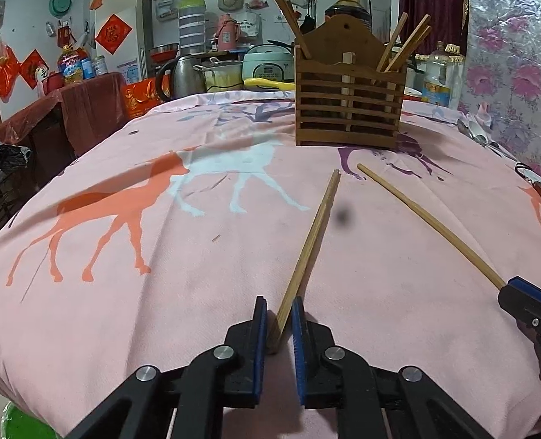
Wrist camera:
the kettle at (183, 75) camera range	0.88 metres
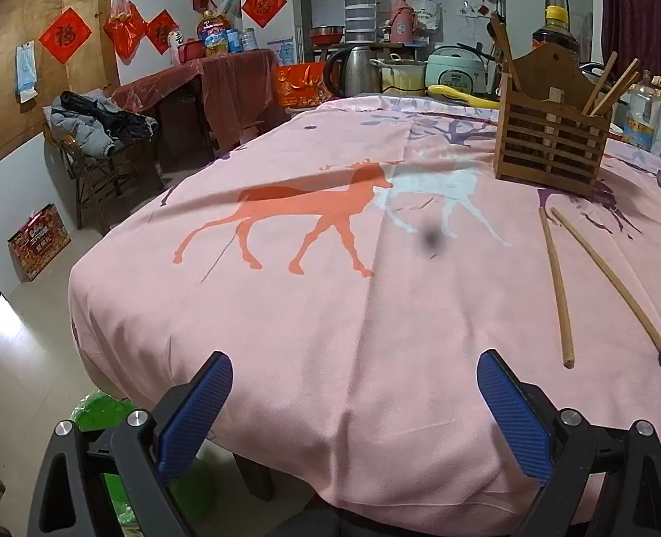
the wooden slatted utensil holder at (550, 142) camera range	0.28 metres
